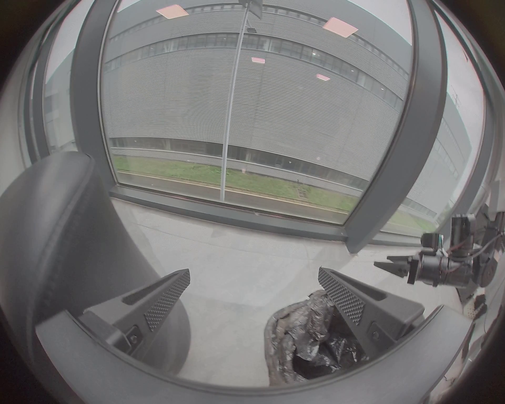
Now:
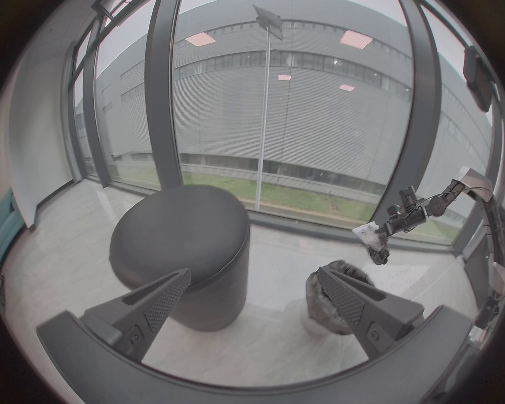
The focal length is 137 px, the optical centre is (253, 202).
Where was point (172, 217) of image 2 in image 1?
out of view
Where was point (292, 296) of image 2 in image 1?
[247, 329]
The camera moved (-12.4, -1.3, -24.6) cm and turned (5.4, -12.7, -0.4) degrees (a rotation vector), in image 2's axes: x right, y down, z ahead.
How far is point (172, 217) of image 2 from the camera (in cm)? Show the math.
In image 1: out of view, so can't triangulate
Depth ≈ 25.3 cm
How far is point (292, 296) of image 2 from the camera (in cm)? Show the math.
In image 1: (247, 329)
Lens distortion: too large to triangulate
Depth ≈ 51.6 cm
